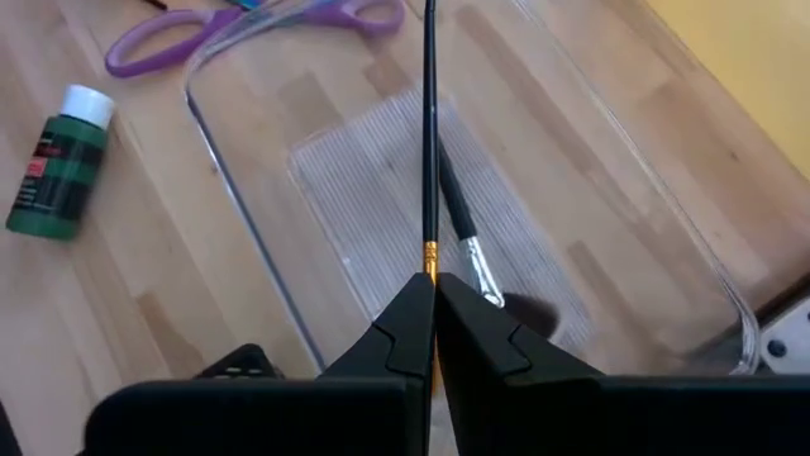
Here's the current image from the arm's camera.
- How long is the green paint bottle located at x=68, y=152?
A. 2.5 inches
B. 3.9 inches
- B
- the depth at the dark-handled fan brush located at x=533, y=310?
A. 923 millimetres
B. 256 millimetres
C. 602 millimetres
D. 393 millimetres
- B
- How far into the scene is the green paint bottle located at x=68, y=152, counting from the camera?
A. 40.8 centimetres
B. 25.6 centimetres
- B
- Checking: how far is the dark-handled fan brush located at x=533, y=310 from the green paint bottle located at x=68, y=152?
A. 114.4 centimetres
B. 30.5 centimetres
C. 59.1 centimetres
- B
